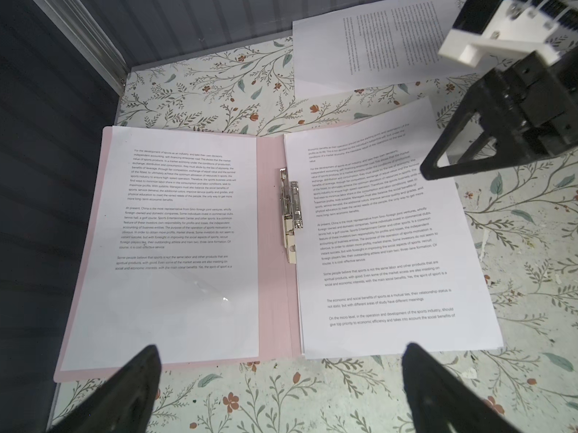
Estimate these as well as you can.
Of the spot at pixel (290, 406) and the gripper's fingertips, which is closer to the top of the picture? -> the gripper's fingertips
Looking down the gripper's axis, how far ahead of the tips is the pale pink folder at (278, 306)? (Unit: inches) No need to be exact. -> about 7 in
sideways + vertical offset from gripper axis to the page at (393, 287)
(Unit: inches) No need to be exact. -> right 6 in; down 5 in
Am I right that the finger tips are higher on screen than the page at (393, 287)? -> no
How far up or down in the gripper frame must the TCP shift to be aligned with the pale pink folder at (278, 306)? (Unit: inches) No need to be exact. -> down 6 in
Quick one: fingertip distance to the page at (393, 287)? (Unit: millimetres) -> about 251 mm
